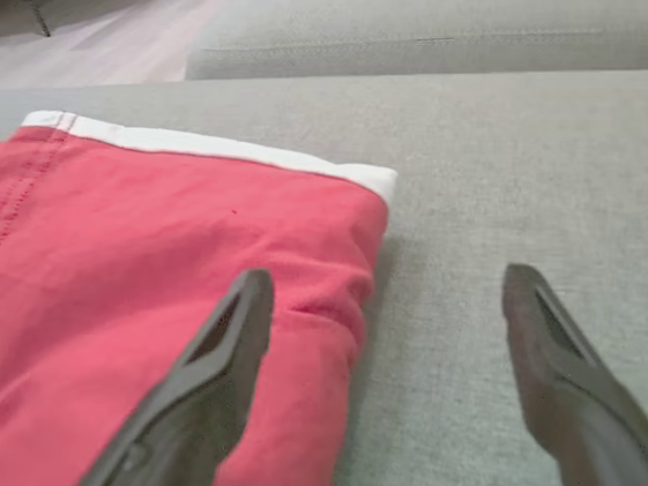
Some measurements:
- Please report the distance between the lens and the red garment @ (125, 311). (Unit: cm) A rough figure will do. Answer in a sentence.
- The depth of the red garment @ (125, 311) is 18 cm.
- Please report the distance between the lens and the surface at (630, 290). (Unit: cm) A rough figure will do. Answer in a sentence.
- The depth of the surface at (630, 290) is 19 cm.
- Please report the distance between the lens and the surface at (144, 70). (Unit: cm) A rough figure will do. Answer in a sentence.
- The depth of the surface at (144, 70) is 159 cm.
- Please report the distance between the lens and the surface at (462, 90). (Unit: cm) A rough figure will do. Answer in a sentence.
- The depth of the surface at (462, 90) is 34 cm.
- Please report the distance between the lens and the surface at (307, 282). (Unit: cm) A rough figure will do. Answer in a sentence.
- The depth of the surface at (307, 282) is 17 cm.
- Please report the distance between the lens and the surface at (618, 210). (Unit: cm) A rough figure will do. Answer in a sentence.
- The depth of the surface at (618, 210) is 22 cm.
